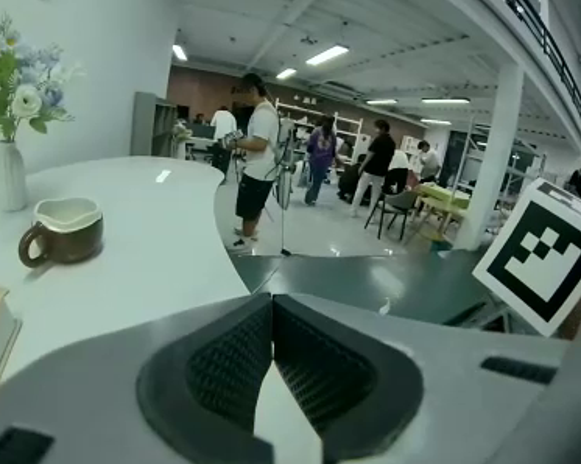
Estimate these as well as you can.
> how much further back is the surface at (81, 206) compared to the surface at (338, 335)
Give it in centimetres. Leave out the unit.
19.2
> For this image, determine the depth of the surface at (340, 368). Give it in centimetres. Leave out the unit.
7.7
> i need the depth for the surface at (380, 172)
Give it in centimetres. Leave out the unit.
344.4
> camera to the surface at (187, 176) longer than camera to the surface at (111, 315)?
Yes
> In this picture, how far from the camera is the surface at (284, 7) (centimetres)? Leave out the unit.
215.3
